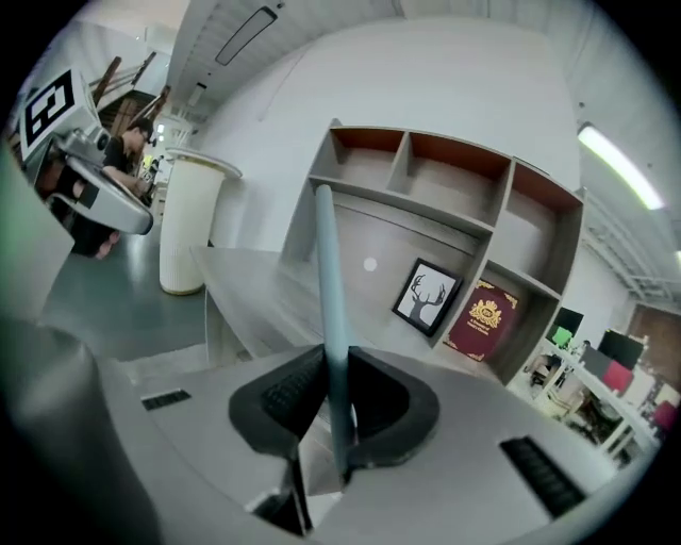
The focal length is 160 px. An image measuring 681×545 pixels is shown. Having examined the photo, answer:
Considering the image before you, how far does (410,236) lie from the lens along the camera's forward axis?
0.505 m

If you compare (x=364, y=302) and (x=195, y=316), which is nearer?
(x=364, y=302)

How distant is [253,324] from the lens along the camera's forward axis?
0.236 meters

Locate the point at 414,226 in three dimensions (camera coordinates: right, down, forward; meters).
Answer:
(0.238, -0.144, 0.488)

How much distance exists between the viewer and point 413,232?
0.499 metres

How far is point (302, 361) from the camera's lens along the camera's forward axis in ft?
0.265

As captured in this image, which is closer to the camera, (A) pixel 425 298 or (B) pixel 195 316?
(A) pixel 425 298

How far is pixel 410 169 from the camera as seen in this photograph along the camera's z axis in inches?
19.29

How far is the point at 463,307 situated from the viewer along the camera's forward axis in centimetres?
32.8

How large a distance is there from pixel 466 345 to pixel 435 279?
22.4 centimetres

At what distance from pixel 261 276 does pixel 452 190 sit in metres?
0.639

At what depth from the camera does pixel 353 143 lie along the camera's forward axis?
54.9 centimetres

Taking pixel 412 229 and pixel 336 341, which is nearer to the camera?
pixel 336 341

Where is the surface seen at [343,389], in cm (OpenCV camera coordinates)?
(0.1, 8.0, 9.4)

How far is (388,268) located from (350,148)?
539 millimetres

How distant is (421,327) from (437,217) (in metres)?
0.331

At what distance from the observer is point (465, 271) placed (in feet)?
1.336

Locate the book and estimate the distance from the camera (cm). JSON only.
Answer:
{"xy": [330, 318], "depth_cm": 10.2}
